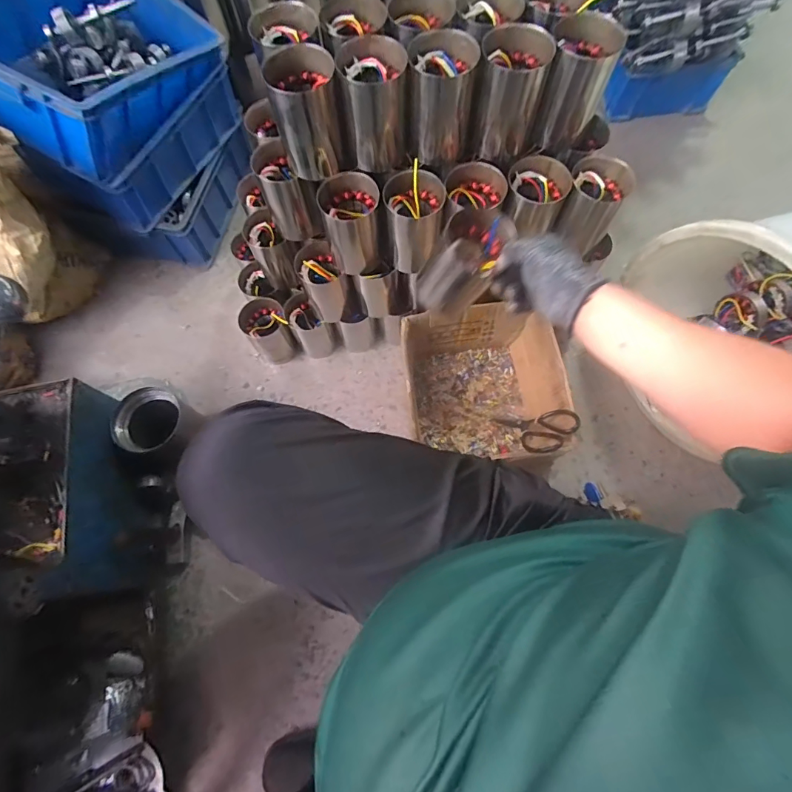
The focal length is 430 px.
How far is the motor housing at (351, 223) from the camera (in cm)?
71.0
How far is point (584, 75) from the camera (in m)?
0.56
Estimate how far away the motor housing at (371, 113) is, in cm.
60.7
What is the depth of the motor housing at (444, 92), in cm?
61.2
